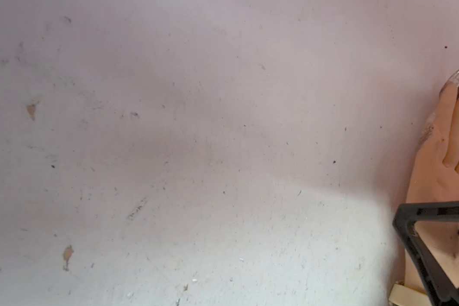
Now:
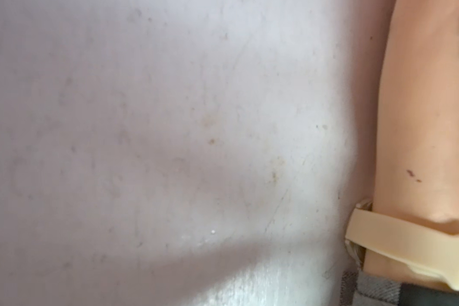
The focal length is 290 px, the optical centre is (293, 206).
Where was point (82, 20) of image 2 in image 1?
[302, 206]
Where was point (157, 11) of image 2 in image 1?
[323, 200]
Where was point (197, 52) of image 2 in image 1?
[333, 213]
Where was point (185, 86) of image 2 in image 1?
[327, 225]
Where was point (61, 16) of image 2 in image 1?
[298, 205]
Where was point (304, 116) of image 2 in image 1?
[371, 237]
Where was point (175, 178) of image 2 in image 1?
[318, 260]
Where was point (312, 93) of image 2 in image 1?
[376, 226]
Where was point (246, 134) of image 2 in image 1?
[346, 244]
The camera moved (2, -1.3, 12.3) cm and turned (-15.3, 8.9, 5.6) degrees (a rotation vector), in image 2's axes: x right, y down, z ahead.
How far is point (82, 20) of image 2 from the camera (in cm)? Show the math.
In image 1: (302, 206)
Lens distortion: small, but non-square pixels can throw off triangulation
Depth: about 6.4 cm
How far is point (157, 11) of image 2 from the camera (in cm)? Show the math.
In image 1: (323, 200)
Lens distortion: small, but non-square pixels can throw off triangulation
Depth: about 7.1 cm
